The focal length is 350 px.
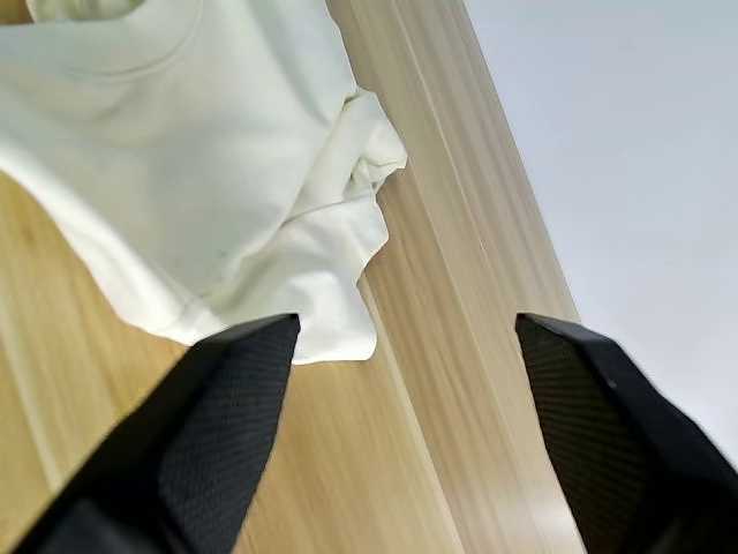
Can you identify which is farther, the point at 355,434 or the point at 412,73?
the point at 412,73

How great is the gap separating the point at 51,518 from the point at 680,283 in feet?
2.38

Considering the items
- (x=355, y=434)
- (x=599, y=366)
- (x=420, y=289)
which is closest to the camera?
(x=599, y=366)

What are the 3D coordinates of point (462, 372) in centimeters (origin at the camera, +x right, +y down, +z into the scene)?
(8.2, 6.9, 32.4)

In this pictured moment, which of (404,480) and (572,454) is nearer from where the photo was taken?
(572,454)

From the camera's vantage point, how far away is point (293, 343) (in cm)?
10.0

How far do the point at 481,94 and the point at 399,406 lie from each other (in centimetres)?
49.2

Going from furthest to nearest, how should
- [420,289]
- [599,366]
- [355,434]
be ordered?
[420,289], [355,434], [599,366]

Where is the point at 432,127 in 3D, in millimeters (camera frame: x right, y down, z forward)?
(66, -192, 397)

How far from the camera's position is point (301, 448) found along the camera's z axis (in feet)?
0.63

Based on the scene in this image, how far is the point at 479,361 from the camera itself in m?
0.35

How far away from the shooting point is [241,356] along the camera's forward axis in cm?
7.0

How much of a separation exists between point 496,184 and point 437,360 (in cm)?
31.8

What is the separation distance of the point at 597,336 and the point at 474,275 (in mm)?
313

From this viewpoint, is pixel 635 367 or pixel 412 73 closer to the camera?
pixel 635 367

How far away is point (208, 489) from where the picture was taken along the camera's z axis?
0.199ft

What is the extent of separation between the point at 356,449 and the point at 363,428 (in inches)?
0.54

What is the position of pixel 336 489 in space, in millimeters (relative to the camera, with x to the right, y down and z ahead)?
(-22, 110, 200)

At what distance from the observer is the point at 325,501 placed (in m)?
0.19

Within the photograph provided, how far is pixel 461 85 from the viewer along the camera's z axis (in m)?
0.48

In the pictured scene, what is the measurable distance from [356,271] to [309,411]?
97mm

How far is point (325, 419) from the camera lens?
0.686 feet

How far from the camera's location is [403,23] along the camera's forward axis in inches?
15.52
